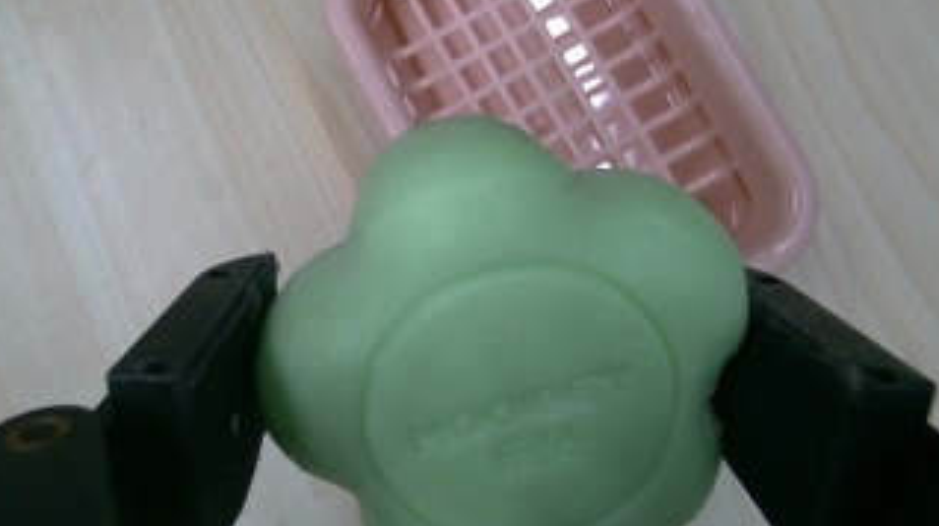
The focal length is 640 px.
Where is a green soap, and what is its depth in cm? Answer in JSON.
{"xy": [500, 341], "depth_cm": 6.9}
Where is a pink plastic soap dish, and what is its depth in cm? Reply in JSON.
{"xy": [521, 10], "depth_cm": 17.4}
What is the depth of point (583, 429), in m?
0.073
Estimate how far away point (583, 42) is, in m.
0.173
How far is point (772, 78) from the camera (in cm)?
18.8
